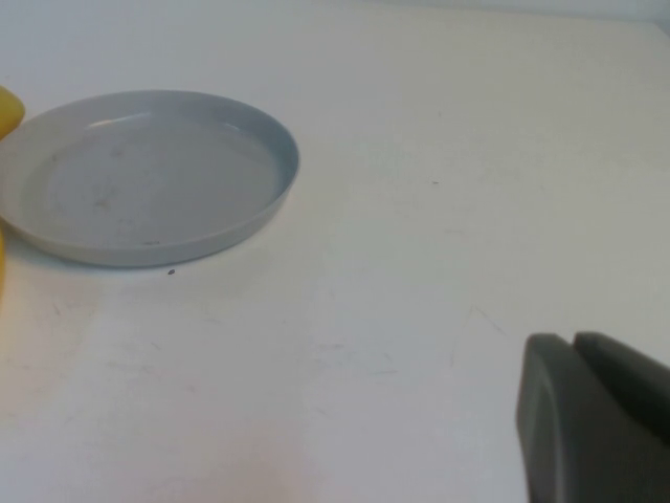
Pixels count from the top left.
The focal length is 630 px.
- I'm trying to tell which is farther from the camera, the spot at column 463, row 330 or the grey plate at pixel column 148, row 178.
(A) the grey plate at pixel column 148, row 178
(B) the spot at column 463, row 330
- A
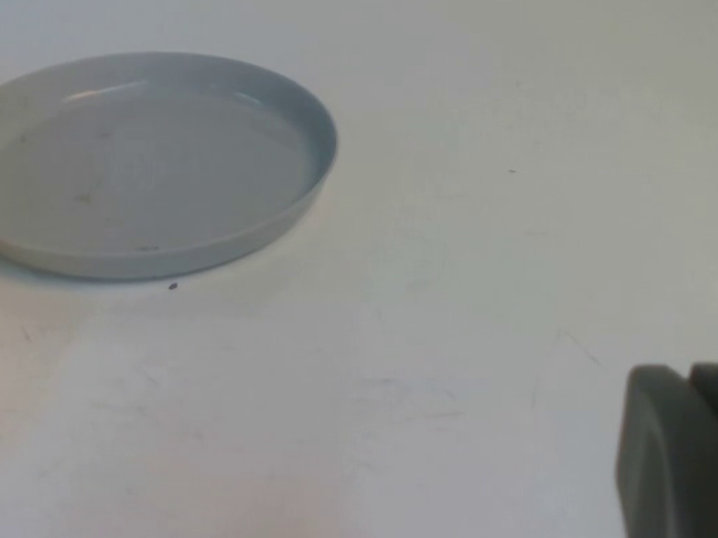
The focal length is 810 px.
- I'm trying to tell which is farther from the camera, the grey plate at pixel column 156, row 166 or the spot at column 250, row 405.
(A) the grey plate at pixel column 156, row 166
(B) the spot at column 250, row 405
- A
